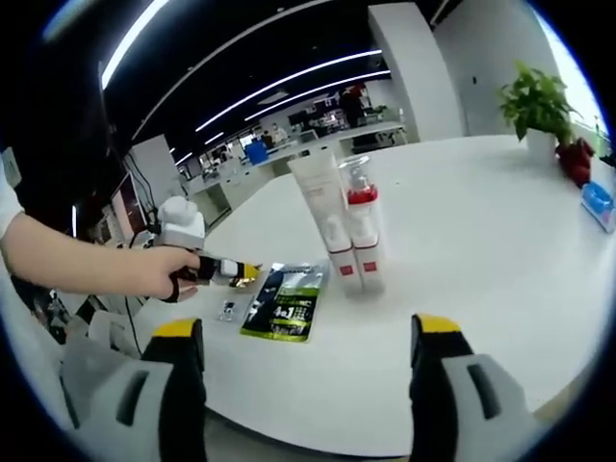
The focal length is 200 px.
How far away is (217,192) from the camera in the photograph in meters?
3.686

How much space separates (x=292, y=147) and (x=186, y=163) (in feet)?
12.547

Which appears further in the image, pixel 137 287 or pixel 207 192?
pixel 207 192

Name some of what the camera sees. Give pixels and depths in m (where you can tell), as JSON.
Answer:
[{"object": "potted plant", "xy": [539, 106]}, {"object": "white tube", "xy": [322, 221]}, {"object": "red collar", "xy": [363, 195], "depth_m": 0.228}, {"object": "green sachet", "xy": [288, 303], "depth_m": 0.291}]

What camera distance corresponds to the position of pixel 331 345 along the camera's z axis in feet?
0.687

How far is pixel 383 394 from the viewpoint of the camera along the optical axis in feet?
0.440

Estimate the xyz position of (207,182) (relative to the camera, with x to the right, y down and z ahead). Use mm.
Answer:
(-1787, -860, 3282)

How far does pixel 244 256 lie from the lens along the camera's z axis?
18.85 inches

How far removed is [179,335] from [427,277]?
280mm

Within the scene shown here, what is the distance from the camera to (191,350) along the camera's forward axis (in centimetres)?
6.5

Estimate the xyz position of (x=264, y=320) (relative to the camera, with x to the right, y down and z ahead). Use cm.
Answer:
(-6.2, 13.6, 27.5)

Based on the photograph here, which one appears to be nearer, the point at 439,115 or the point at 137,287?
the point at 137,287

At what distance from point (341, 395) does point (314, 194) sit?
23.6cm

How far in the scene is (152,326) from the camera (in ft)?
1.098

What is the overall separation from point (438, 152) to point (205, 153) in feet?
19.165

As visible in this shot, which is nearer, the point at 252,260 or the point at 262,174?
the point at 252,260

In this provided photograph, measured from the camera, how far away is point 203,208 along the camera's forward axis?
3.476 metres

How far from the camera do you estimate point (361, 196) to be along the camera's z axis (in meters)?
0.229
